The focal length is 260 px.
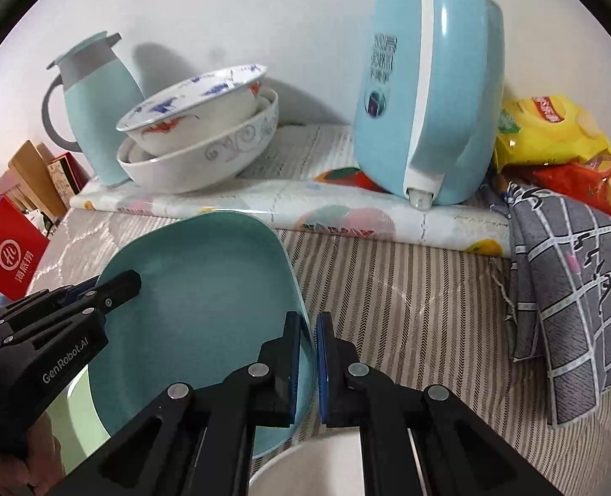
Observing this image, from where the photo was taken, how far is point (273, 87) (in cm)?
30.8

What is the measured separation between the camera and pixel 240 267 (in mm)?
162

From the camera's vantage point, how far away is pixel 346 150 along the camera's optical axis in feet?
0.95

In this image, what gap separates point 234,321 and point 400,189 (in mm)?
172

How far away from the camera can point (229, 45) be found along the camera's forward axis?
25.7cm

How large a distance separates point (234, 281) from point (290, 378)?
9.9cm

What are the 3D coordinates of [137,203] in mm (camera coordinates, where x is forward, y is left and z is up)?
(256, 199, 53)

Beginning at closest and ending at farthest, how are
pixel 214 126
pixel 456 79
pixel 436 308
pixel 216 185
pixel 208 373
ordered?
pixel 456 79 → pixel 208 373 → pixel 436 308 → pixel 214 126 → pixel 216 185

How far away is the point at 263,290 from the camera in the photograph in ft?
0.51

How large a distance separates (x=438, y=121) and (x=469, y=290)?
0.453 ft

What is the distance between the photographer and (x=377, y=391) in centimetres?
6.4

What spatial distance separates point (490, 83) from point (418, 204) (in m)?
0.12

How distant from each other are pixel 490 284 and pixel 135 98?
48.1 cm

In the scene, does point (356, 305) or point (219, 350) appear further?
point (356, 305)

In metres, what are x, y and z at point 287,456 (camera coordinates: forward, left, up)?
(0.087, 0.008, -0.092)

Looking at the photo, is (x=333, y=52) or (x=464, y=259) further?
(x=333, y=52)

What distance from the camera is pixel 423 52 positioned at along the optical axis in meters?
0.12

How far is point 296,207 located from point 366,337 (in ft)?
0.38

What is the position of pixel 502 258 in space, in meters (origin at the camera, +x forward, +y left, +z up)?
(0.187, -0.182, -0.008)

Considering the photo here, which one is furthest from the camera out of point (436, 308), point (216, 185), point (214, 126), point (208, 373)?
point (216, 185)

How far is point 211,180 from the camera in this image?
0.23 m

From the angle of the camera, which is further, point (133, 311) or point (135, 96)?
point (135, 96)

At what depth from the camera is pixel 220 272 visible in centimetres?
16.3
